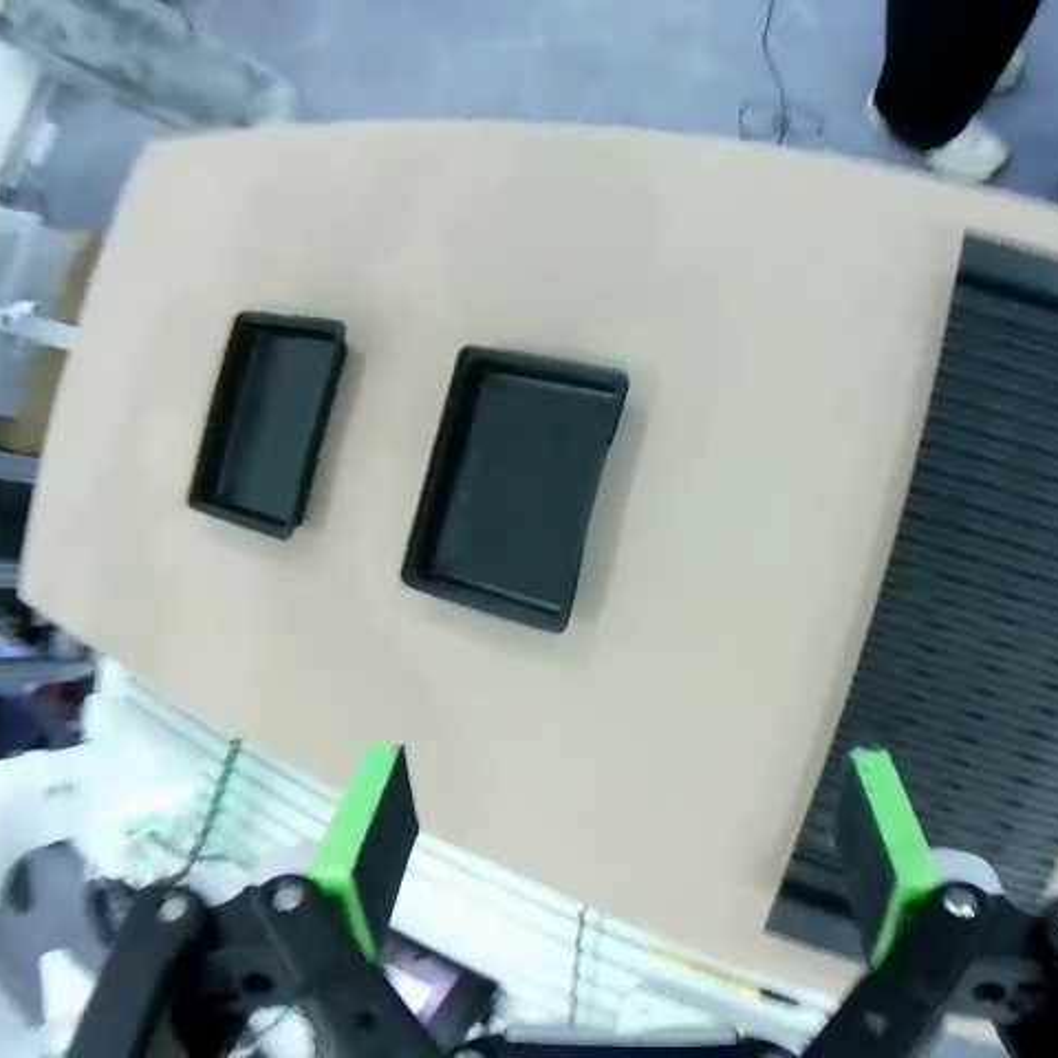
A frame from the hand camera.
Prompt: Width across the tray located at <527, 428>, please. Answer in a sentence.
Response: The width across the tray located at <527, 428> works out to 12.5 centimeters.

Prompt: Okay, and how long is the tray located at <527, 428>? Answer in a sentence.
Response: Lengthwise, the tray located at <527, 428> comes in at around 18.8 centimeters.

Prompt: Camera-to-tray located at <527, 428> range? Answer in a sentence.
Response: Seen from the camera, the tray located at <527, 428> lies at a depth of 58.7 centimeters.

